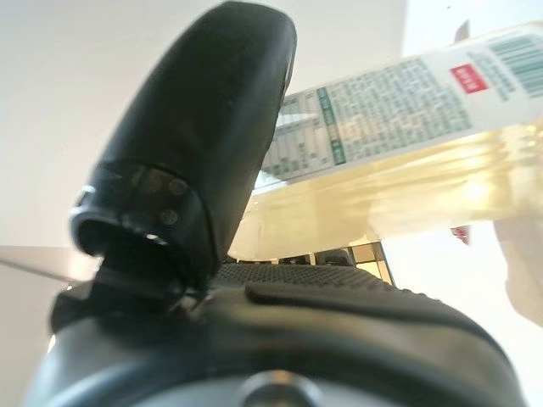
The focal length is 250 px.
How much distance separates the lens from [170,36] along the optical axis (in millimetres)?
193

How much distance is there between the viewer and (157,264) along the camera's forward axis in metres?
0.056

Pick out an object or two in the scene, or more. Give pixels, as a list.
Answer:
- labelled bottle (399, 118)
